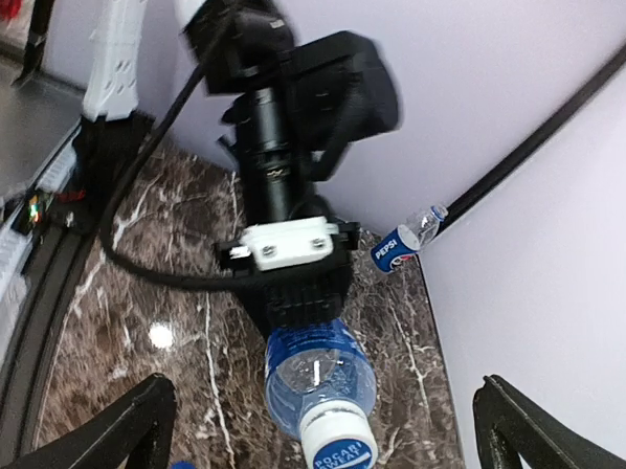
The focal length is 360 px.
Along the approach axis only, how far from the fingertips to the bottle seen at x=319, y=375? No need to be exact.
0.05 m
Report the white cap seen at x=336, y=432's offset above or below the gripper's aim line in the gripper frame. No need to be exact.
down by 0.04 m
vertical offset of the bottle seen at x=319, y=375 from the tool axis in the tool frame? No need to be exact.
down by 0.05 m
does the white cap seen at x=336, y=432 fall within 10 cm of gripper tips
yes
